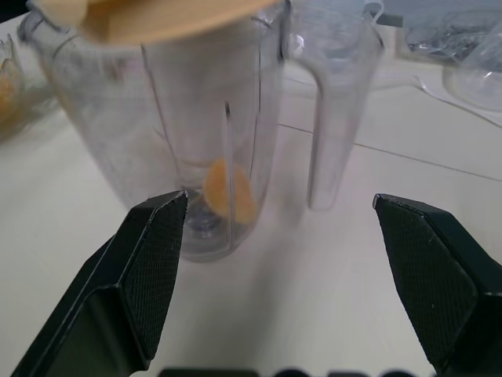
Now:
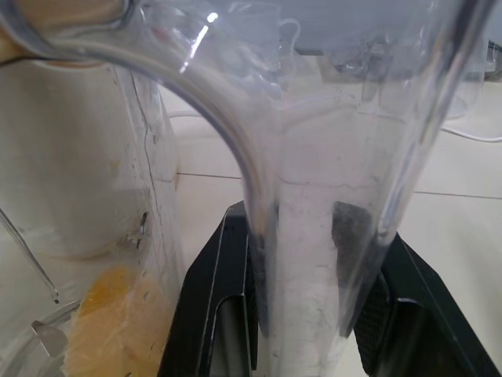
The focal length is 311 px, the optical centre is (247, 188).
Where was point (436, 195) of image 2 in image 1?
[457, 167]
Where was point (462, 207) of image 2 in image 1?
[475, 179]
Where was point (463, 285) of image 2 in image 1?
hidden
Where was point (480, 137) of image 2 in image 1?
out of view
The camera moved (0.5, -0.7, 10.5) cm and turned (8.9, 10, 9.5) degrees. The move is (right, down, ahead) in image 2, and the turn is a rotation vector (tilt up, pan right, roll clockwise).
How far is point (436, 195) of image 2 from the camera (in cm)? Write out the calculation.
In image 1: (457, 167)
Lens distortion: small
Without the rotation = (457, 167) rotated by (-8.9, -10, -9.5) degrees = (383, 188)
Parallax in x = 383 - 436 = -53 px
Pixels from centre = 383 - 247 = 136 px
Depth = (focal length * move right - pixels from centre * move ahead) / parallax = (311 * 0.5 - 136 * 10.5) / (-53) = (155.5 - 1428) / (-53) = -1272.5 / (-53) = 24.0 cm
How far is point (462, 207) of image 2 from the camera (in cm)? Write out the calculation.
In image 1: (475, 179)
Lens distortion: small
Without the rotation = (475, 179) rotated by (-8.9, -10, -9.5) degrees = (400, 196)
Parallax in x = 400 - 462 = -62 px
Pixels from centre = 400 - 247 = 153 px
Depth = (focal length * move right - pixels from centre * move ahead) / parallax = (311 * 0.5 - 153 * 10.5) / (-62) = (155.5 - 1606.5) / (-62) = -1451 / (-62) = 23.4 cm
